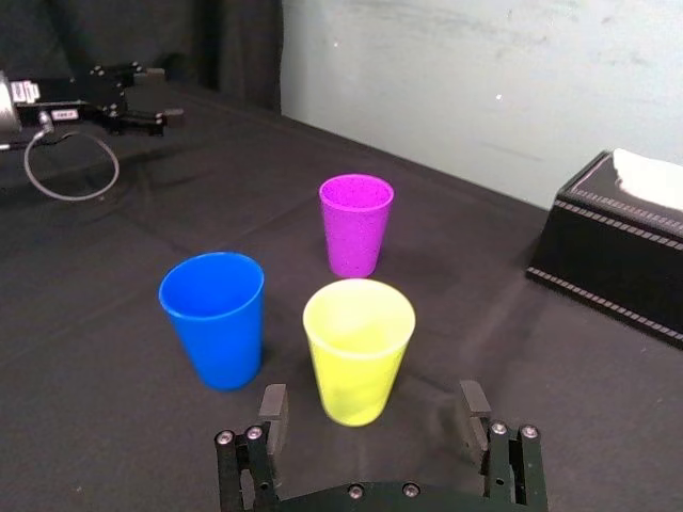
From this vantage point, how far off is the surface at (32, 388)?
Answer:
29 cm
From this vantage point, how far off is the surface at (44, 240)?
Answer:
43 cm
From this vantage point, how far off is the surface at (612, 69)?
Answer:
61 cm
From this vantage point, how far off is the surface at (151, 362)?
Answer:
31 cm
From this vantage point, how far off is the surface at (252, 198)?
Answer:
51 cm
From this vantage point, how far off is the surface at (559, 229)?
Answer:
36 cm
